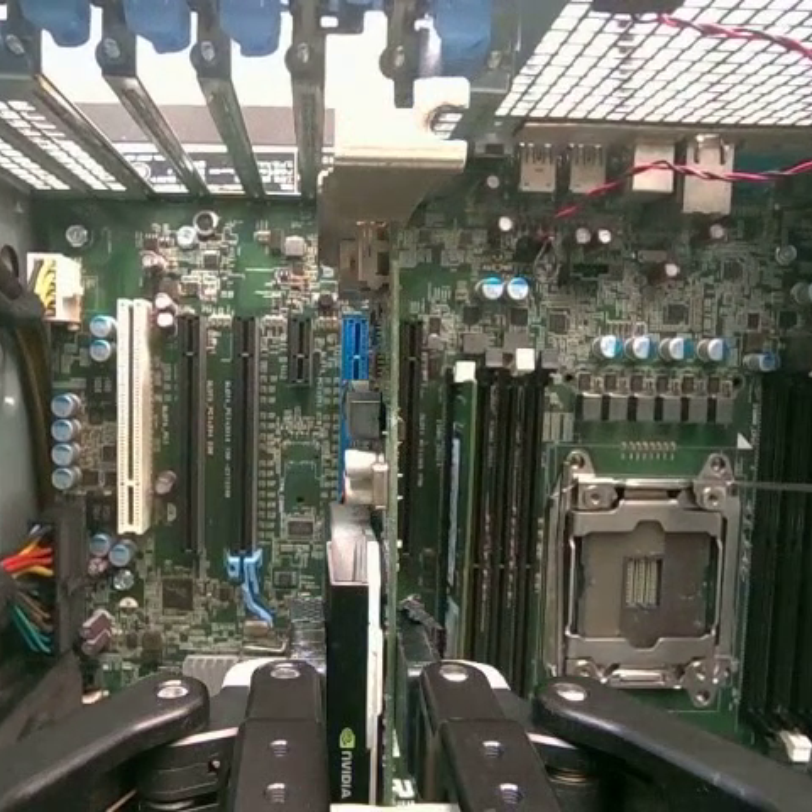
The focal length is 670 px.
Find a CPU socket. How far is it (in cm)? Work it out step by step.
Location: (645, 570)
Edges: (639, 687), (646, 479)
Apparent size = sqrt((646 - 639)^2 + (687 - 479)^2) = 208 px
Real size ≈ 8.3 cm
Depth = focal length * real size / apparent size = 670 * 8.3 / 208 = 26.7 cm
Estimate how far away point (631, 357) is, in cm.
25.3
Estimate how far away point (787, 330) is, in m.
0.26
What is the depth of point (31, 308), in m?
0.20
